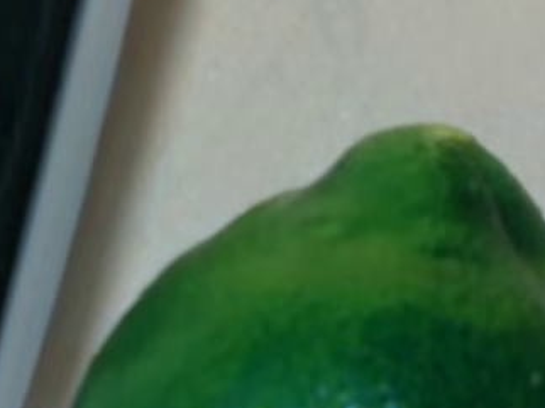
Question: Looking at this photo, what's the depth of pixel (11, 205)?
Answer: 6.7 in.

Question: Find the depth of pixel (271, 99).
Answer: 7.2 in.

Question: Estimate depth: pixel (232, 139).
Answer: 7.3 in.

